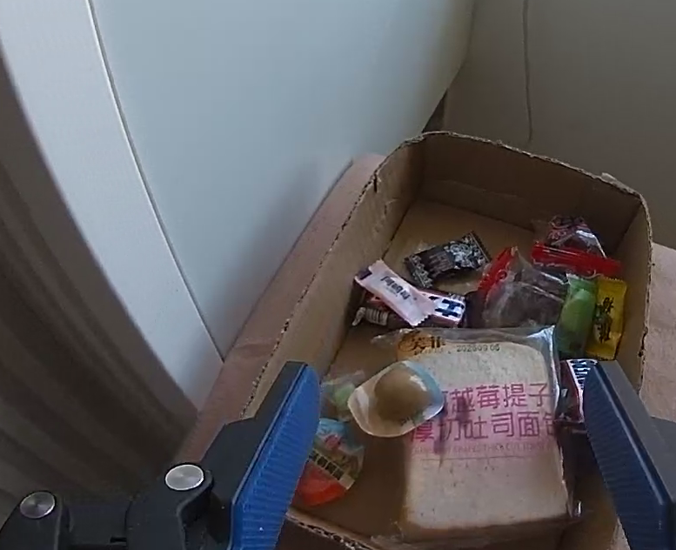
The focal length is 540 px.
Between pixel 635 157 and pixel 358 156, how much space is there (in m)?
0.51

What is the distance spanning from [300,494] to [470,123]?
0.70 meters

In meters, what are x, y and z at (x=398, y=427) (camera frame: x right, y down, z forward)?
(0.027, 0.073, 0.249)

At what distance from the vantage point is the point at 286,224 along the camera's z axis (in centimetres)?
36.2

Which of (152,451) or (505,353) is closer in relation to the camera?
(505,353)

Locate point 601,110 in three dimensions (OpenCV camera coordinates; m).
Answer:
(0.376, -0.239, 0.680)

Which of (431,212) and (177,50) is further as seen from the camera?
(431,212)

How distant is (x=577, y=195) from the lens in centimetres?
32.9

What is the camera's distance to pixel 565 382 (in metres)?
0.25

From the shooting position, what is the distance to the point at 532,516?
0.22 meters

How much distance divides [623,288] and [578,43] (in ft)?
1.65

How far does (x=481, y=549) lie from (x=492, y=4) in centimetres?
66.9

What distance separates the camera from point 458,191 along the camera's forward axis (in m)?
0.37

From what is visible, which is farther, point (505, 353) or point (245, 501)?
point (505, 353)

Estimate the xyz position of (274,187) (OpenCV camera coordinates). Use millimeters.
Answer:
(-40, -53, 329)

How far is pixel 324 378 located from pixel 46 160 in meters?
0.20

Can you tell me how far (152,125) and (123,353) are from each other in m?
0.12

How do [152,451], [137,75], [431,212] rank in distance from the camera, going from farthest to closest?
[152,451] → [431,212] → [137,75]

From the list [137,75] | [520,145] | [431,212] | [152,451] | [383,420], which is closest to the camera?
[137,75]

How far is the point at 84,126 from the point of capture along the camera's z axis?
0.16m

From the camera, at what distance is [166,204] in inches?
9.10

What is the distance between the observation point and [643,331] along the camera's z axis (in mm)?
246

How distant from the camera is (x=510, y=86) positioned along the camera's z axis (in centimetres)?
72.7
